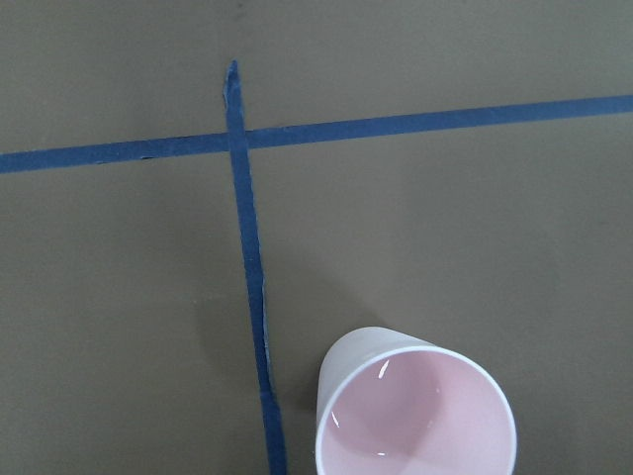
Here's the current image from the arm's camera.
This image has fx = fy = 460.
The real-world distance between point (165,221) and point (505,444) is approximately 18.9 centimeters.
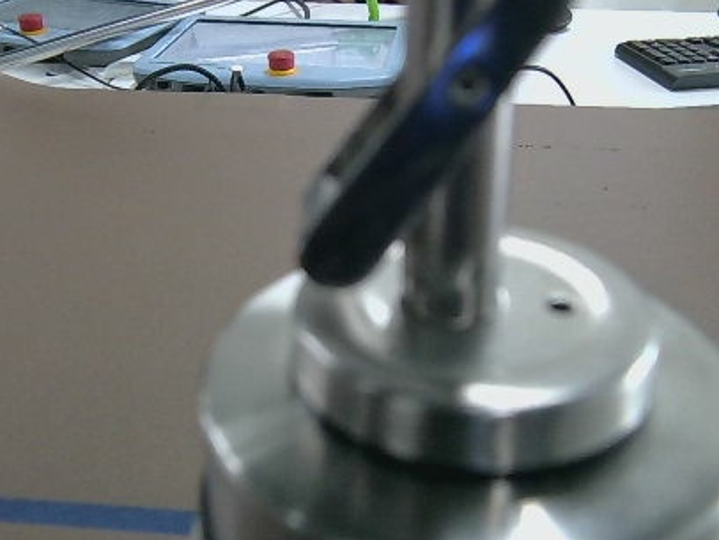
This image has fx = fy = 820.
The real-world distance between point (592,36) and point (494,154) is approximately 106.5 centimeters.
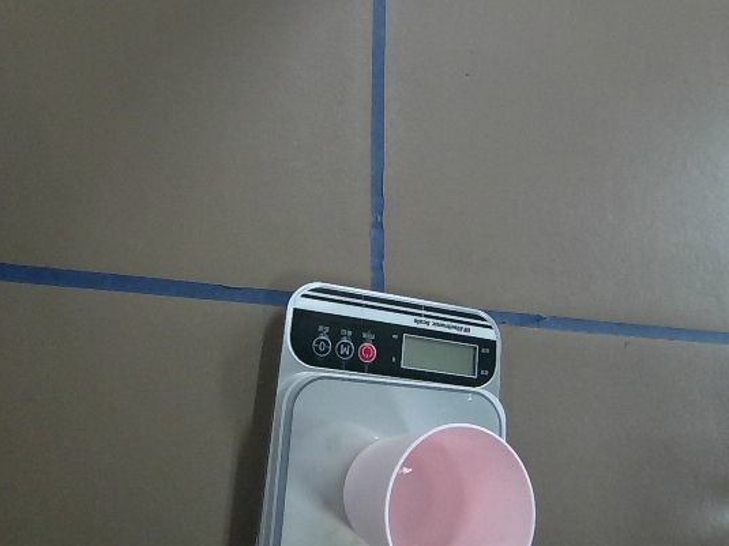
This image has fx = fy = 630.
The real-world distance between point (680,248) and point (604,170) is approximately 9.5 centimeters.
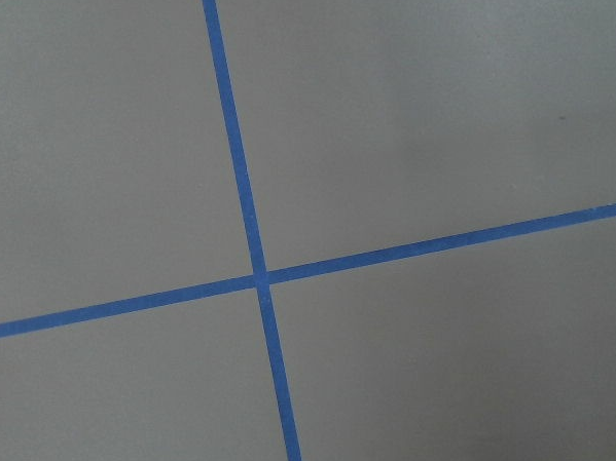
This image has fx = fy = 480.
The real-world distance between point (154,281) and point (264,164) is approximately 12.1 centimeters.
